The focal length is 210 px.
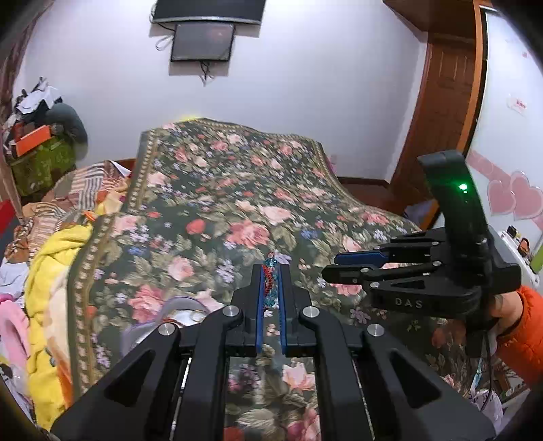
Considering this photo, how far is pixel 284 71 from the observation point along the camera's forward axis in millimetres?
1240

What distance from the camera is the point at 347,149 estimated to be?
182.2cm

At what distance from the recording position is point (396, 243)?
0.183 meters

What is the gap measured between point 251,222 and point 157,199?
0.285 m

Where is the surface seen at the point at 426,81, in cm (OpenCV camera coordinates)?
(153.3, -137.0, 129.5)

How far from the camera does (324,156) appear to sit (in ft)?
2.907

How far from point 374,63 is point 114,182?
210.1cm

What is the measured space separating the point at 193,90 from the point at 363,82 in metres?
1.401

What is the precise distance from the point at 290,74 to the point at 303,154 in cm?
91.2

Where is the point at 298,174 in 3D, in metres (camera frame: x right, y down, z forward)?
(0.096, -0.162, 0.749)

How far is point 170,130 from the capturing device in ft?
2.003

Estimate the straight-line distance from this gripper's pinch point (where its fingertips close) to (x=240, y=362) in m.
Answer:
0.123

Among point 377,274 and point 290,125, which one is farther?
point 290,125

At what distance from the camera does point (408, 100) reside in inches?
63.14

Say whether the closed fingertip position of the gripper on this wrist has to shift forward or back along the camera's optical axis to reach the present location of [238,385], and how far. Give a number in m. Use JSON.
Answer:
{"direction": "forward", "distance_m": 0.020}

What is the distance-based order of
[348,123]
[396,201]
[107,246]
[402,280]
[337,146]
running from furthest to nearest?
[396,201], [337,146], [348,123], [107,246], [402,280]

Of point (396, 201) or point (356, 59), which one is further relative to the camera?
point (396, 201)

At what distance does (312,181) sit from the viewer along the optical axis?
2.448ft

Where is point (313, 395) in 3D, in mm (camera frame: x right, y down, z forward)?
(40, 175, 149)

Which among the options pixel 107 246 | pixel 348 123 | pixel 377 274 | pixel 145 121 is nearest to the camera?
pixel 377 274

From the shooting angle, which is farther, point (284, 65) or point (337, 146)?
point (337, 146)

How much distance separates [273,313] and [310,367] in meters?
0.078

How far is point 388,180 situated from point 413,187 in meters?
0.427

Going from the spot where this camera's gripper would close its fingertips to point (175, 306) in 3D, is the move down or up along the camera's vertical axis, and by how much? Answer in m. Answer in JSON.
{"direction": "down", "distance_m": 0.053}

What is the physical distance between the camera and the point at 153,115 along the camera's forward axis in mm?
1165

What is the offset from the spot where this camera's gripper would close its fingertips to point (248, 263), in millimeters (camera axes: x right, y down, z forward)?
(-30, 23, 132)

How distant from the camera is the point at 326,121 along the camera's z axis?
1591 millimetres
